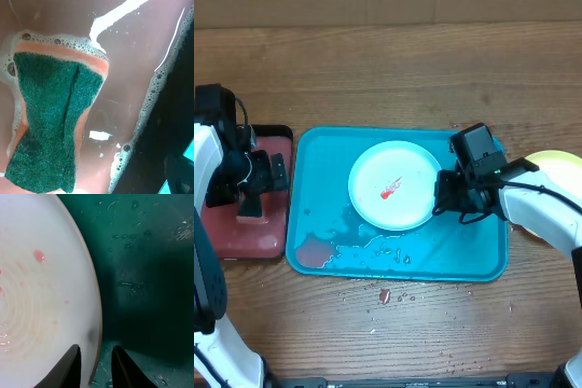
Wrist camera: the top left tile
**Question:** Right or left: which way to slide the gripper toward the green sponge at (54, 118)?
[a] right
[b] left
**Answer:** b

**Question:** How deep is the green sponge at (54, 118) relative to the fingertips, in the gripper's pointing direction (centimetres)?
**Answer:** 0.8 cm

